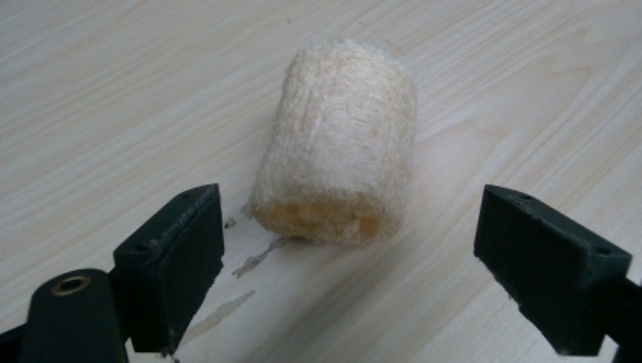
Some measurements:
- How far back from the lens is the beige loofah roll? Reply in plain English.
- I'd say 4.1 in.
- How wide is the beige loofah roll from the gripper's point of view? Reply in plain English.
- Somewhere near 2.2 in.
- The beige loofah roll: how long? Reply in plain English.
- Somewhere around 3.3 in.
